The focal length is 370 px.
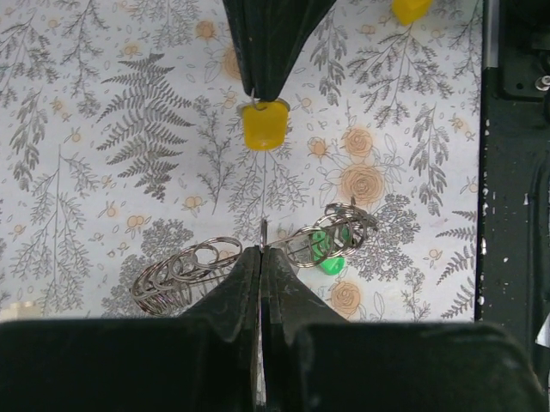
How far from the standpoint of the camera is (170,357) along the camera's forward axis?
0.031 m

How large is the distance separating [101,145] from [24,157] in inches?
3.26

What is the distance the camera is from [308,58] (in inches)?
14.74

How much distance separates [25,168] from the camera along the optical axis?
37.2cm

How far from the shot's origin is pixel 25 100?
1.260ft

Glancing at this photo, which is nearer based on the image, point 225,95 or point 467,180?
point 467,180

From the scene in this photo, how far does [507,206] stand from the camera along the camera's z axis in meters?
0.340

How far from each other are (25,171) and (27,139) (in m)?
0.034

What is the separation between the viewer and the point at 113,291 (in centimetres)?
34.8

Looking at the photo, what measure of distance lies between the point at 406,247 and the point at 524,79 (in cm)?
19.7

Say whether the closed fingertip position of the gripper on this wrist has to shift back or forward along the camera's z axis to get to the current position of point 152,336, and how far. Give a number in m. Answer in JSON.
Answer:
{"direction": "back", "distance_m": 0.117}

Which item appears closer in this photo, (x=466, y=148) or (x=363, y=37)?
(x=466, y=148)

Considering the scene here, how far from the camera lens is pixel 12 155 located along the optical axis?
0.375 metres

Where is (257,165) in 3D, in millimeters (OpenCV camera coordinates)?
(-17, -39, 360)

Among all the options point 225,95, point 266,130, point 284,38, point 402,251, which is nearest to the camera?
point 284,38

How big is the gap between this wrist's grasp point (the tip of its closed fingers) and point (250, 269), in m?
0.036

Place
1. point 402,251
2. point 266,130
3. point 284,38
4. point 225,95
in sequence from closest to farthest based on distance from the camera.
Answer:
point 284,38, point 266,130, point 402,251, point 225,95

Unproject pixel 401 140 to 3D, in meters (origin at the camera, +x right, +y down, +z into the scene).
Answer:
(0.122, -0.063, 0.356)

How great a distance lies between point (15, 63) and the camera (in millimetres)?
392

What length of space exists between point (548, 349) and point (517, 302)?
0.045 meters

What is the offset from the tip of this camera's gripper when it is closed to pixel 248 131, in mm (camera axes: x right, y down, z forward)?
(-9, -56, 28)

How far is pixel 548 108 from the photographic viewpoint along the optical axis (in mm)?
346

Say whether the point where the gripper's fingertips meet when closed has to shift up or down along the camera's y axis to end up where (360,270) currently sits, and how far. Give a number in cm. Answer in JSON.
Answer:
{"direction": "down", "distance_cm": 3.9}

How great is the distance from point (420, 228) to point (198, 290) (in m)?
0.214

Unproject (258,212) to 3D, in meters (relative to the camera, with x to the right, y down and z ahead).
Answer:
(-0.016, 0.006, 0.353)

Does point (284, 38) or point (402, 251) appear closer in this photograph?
point (284, 38)

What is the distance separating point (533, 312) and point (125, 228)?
0.382 m
